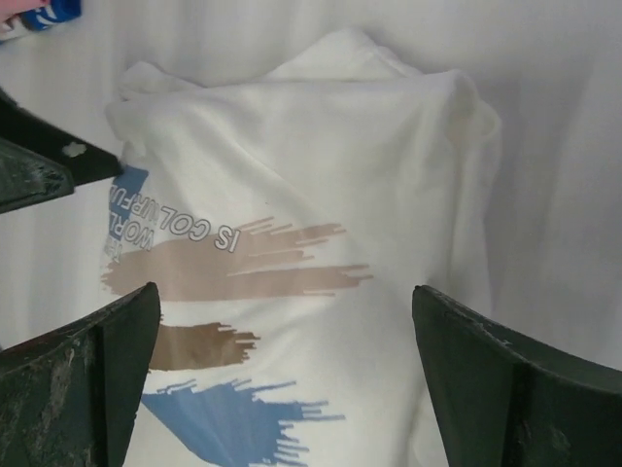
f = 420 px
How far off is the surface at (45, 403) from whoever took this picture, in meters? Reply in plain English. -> The z-distance from the camera to the surface at (45, 403) is 0.078 m.
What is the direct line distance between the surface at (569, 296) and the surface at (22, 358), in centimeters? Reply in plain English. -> As the crow flies, the surface at (569, 296) to the surface at (22, 358) is 16.3 cm.
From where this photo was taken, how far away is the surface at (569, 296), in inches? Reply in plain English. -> The camera is separated from the surface at (569, 296) by 5.9 in.
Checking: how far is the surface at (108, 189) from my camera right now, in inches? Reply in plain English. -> The surface at (108, 189) sits 13.5 in from the camera.
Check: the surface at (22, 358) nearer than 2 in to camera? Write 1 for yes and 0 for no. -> 0
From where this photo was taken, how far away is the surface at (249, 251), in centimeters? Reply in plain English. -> Looking through the camera, the surface at (249, 251) is about 21.7 cm away.
